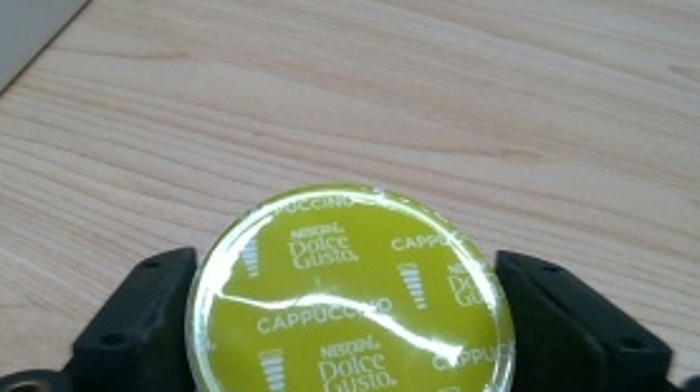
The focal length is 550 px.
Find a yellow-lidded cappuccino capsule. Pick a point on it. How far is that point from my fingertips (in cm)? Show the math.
Where the fingertips would meet: pixel (343, 304), depth ≈ 11.2 cm
Yellow-lidded cappuccino capsule: pixel (350, 324), depth ≈ 8.0 cm
Forward = object depth - fingertip depth = 8.0 - 11.2 = -3.2 cm
Right of the fingertips ≈ -0.2 cm
Down from the fingertips ≈ 0.1 cm
Total distance = sqrt(forward^2 + right^2 + down^2) = sqrt((-3.2)^2 + (-0.2)^2 + 0.1^2) = 3.2 cm
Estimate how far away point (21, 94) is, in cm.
16.2
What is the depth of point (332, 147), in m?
0.16
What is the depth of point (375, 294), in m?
0.08
